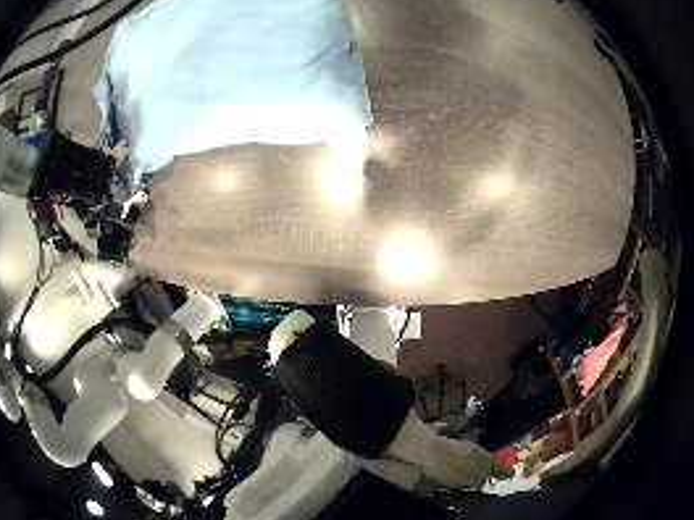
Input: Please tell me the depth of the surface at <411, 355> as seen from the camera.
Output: 155.2 cm.
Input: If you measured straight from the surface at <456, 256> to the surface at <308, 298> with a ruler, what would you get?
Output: 21.6 cm.
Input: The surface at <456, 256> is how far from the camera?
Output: 23.8 cm.
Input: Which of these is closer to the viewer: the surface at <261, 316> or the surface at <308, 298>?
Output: The surface at <308, 298>.
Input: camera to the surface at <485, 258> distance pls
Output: 23.5 cm.
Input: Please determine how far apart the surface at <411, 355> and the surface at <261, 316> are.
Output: 146.6 cm.
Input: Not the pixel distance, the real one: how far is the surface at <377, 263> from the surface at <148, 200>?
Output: 42.4 cm.
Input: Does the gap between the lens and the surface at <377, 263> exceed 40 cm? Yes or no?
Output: No.
